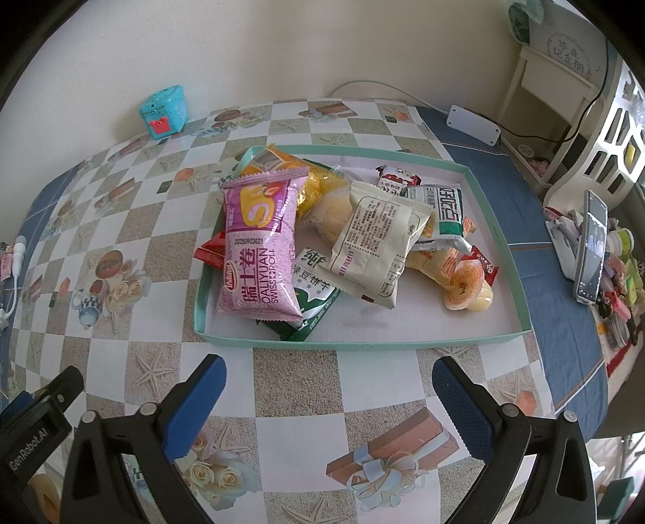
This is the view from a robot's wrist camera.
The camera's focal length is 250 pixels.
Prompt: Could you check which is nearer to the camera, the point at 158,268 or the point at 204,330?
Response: the point at 204,330

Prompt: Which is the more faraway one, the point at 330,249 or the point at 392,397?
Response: the point at 330,249

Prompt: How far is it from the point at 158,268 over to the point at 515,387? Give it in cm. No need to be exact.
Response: 38 cm

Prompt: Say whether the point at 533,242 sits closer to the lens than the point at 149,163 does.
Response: yes

